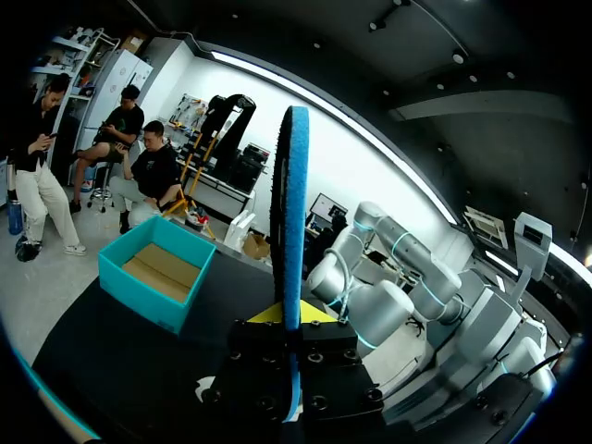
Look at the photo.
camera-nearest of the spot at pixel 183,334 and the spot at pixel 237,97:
the spot at pixel 183,334
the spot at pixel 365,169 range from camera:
325 centimetres
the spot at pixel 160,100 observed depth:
225 centimetres
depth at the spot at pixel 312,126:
292 centimetres
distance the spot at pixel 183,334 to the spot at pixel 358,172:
341 centimetres
